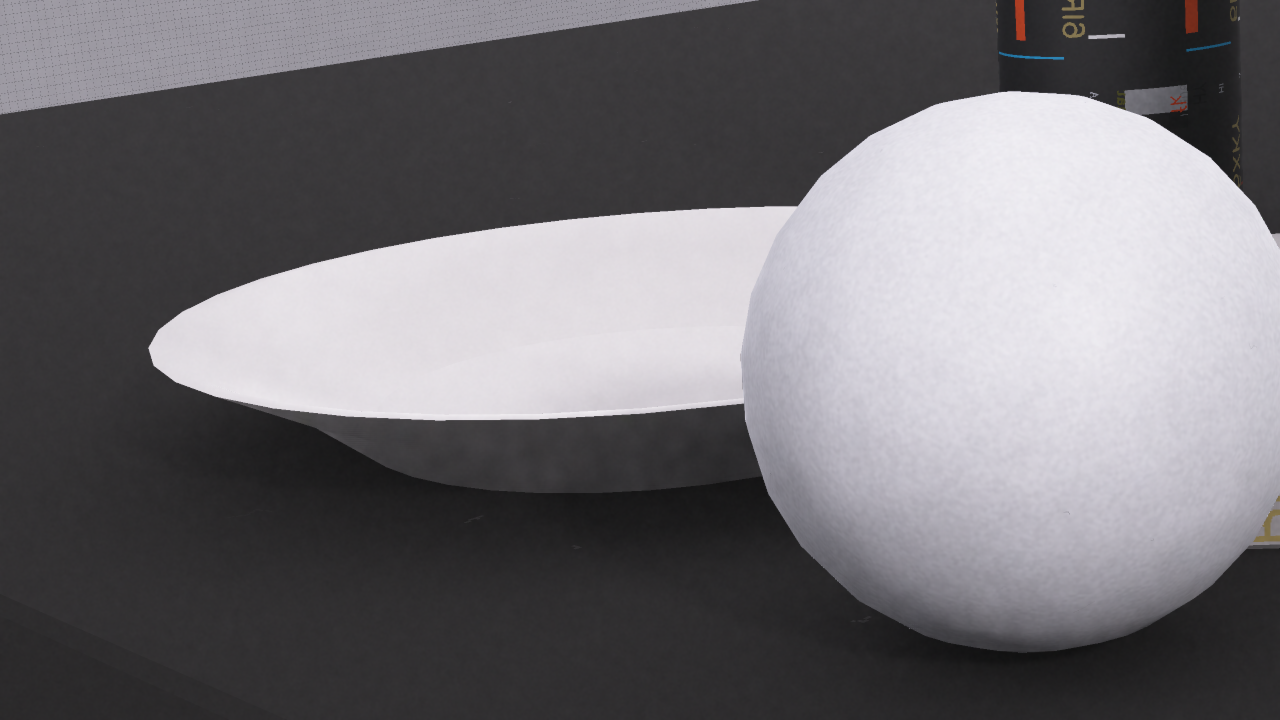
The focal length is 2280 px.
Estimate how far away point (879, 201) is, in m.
0.253
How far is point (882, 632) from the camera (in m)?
0.286
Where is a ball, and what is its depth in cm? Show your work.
Position in the image: (1020, 372)
Edge pixels: (1009, 92), (1009, 651)
Size in the image = 651 − 92 = 559 px
True size ≈ 6.4 cm
Distance from the camera = focal length × true size ÷ size in the image = 2280 × 6.4 ÷ 559 = 26.1 cm
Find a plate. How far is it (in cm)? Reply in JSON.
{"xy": [507, 351], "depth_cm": 44.1}
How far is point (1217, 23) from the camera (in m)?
0.464
